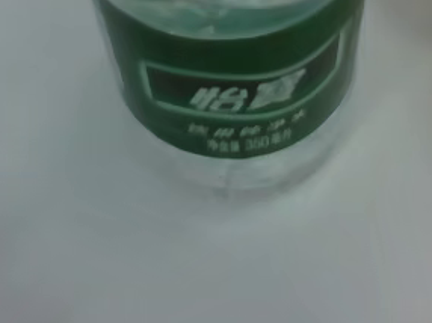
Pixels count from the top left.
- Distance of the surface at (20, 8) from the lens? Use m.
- 0.267 m
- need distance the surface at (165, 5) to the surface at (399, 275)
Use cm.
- 10.4 cm
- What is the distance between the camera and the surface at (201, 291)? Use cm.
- 22.9 cm
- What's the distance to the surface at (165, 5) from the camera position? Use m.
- 0.158 m
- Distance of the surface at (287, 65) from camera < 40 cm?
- Yes
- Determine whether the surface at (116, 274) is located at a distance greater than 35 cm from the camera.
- No
